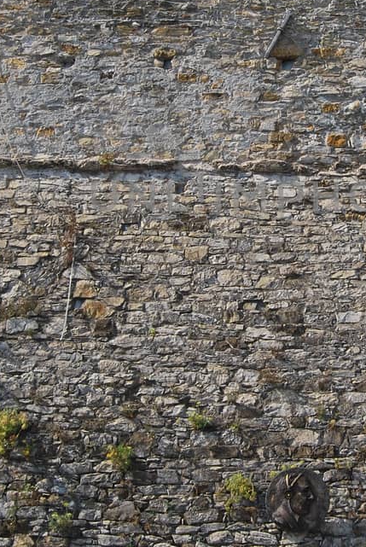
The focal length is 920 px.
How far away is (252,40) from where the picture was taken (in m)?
9.87

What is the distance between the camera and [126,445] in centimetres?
833

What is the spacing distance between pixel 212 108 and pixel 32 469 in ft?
13.0

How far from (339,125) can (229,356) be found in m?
2.73

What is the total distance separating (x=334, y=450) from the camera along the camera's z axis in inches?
324

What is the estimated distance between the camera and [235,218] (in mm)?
9203

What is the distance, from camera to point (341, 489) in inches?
318

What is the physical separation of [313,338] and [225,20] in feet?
12.2

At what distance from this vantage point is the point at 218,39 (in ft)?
32.5

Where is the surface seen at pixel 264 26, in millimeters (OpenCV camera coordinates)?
(878, -2696, 9897)

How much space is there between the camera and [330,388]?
8.48 meters

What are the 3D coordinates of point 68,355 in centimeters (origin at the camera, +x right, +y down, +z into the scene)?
(-104, 74, 878)

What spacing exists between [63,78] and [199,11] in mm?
1664

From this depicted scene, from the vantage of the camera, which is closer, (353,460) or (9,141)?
(353,460)

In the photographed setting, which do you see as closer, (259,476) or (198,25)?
(259,476)

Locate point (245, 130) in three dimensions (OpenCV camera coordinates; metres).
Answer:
(0.65, -1.49, 9.53)

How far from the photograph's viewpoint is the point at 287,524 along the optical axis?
7.88m

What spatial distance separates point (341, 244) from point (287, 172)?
96 cm

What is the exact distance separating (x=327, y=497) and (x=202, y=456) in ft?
3.72

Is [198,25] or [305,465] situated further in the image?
[198,25]

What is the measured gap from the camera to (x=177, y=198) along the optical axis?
934cm
